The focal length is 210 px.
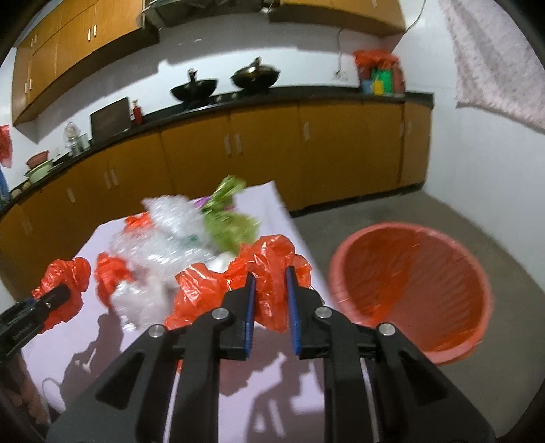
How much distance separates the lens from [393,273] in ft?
1.23

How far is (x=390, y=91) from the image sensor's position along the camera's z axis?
50.61 inches

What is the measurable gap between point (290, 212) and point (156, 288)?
1.17m

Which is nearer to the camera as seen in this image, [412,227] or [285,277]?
[285,277]

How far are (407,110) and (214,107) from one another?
4.119ft

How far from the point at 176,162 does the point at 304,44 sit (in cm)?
135.9

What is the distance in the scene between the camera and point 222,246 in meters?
0.27

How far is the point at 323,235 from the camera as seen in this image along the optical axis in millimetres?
1149

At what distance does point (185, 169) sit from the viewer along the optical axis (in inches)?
40.78

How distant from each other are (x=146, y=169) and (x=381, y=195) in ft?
5.28

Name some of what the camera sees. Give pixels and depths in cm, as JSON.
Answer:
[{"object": "red basket", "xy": [408, 293], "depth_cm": 36.2}]

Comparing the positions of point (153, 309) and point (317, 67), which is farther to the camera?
point (317, 67)

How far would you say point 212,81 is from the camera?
39.40 inches

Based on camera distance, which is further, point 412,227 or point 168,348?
point 412,227

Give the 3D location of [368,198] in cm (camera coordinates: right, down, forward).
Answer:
(72.2, -16.3, 142.5)

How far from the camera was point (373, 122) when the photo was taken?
110.2 cm

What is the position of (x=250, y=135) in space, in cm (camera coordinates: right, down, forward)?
(-10.8, -44.5, 102.6)

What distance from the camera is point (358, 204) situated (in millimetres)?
1378
